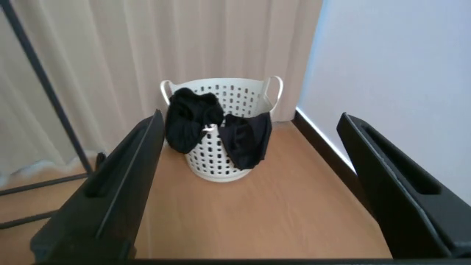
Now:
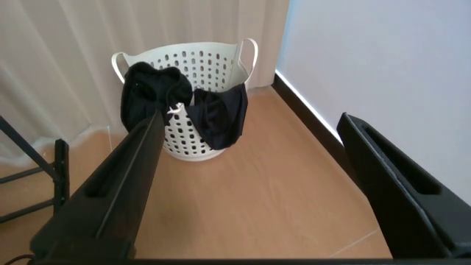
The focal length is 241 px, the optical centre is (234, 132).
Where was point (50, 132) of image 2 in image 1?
[96, 145]
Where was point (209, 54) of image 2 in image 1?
[239, 89]
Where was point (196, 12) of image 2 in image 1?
[232, 53]
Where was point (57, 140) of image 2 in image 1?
[99, 153]
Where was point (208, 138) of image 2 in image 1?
[234, 158]
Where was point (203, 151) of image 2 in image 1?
[227, 172]
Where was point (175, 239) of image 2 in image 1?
[195, 250]
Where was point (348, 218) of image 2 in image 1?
[364, 249]
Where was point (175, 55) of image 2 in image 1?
[209, 87]
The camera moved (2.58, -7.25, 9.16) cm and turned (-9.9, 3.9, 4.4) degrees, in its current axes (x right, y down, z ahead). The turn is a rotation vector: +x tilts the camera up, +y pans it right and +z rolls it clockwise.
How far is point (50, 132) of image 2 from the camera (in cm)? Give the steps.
Match in image 1: (96, 145)
Lens distortion: small
Corrected for the turn = (96, 145) rotated by (9.9, -3.9, -4.4) degrees = (73, 115)
Disparity in x = 73 - 50 = 23 px
Pixels from centre = 73 - 234 = -161 px
Depth = (focal length * move right - pixels from centre * move ahead) / disparity = (241 * 2.58 - (-161) * 9.16) / 23 = (621.78 - (-1474.76)) / 23 = 2096.54 / 23 = 91.2 cm
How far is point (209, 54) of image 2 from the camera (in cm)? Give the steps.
Match in image 1: (239, 89)
Lens distortion: small
Corrected for the turn = (239, 89) rotated by (9.9, -3.9, -4.4) degrees = (217, 45)
Disparity in y = 45 - 54 = -9 px, too small to triangulate
Estimated depth: about 95.1 cm
